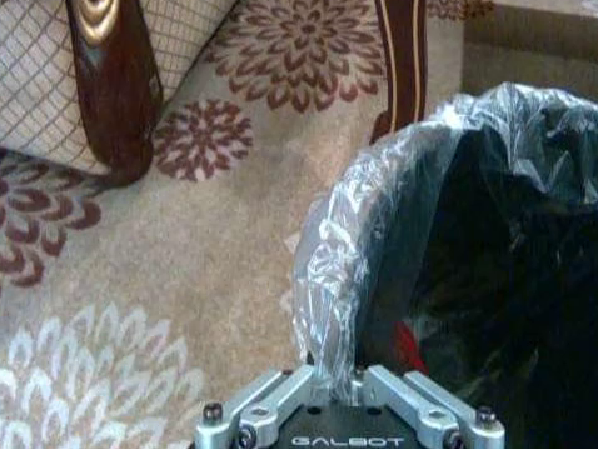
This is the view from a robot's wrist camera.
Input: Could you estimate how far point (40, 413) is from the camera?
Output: 554 millimeters
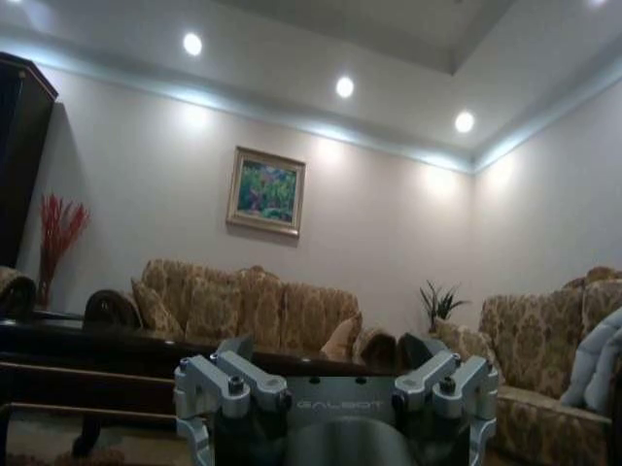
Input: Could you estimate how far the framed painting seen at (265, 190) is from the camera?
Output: 3365 millimeters
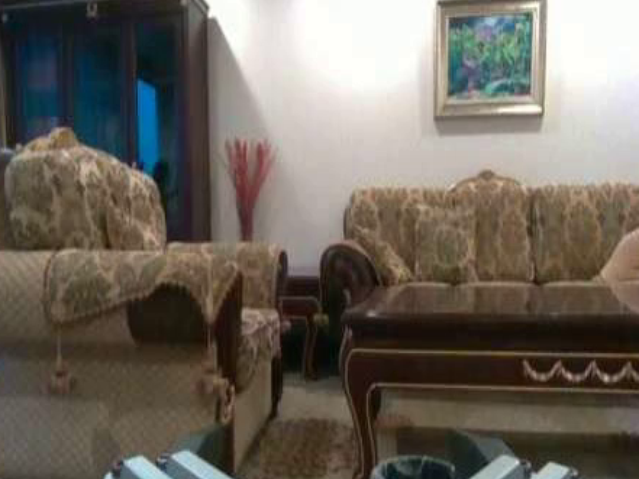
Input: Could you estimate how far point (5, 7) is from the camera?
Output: 3437 millimeters
